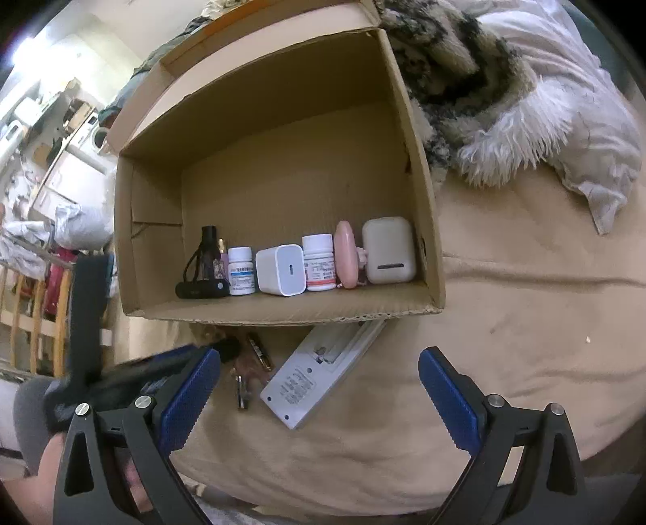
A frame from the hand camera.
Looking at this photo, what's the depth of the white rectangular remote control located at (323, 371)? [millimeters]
188 millimeters
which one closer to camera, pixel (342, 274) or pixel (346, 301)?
Pixel (346, 301)
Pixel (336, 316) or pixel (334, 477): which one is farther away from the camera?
Pixel (334, 477)
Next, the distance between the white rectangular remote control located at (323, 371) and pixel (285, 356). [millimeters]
45 millimeters
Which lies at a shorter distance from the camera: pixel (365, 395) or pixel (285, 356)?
Pixel (365, 395)
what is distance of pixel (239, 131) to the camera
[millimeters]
219 millimeters
